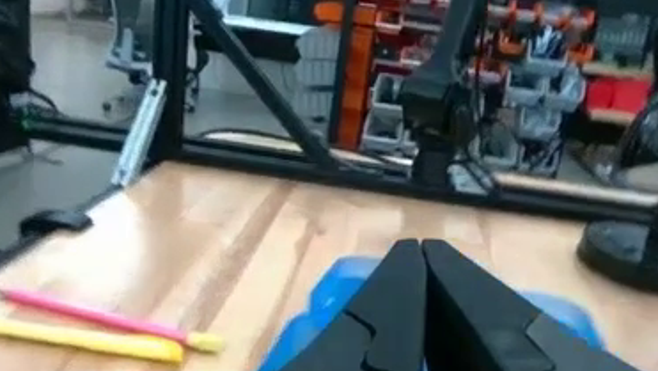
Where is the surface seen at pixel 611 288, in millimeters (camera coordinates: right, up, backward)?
(281, -102, -562)

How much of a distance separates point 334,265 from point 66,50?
397.4 cm

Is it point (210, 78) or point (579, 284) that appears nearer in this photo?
point (579, 284)

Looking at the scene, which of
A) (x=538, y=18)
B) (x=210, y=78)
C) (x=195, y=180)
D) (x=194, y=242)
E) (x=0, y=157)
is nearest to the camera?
(x=194, y=242)

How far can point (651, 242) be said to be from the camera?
0.610m

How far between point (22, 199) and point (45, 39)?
1976 mm

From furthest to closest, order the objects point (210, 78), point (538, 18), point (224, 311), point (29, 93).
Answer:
point (210, 78)
point (538, 18)
point (29, 93)
point (224, 311)

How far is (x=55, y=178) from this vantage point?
9.087 feet

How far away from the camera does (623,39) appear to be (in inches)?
133.00

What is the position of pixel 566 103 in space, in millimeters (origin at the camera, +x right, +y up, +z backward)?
(854, 293, -2010)

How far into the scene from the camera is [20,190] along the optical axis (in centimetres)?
259.7

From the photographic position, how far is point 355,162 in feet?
2.600

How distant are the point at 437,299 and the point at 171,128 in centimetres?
72.2

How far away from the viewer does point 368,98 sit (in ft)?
8.019

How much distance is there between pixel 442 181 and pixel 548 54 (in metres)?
1.521

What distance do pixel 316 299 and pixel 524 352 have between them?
1.263 feet

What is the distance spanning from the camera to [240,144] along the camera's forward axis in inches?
31.80

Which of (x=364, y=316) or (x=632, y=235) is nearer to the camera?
(x=364, y=316)

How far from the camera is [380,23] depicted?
235.3 centimetres

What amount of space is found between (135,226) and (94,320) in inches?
6.61

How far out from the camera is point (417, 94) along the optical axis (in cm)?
71.4

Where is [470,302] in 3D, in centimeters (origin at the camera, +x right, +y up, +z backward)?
(1.9, -1.6, -7.8)

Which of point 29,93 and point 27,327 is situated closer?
point 27,327
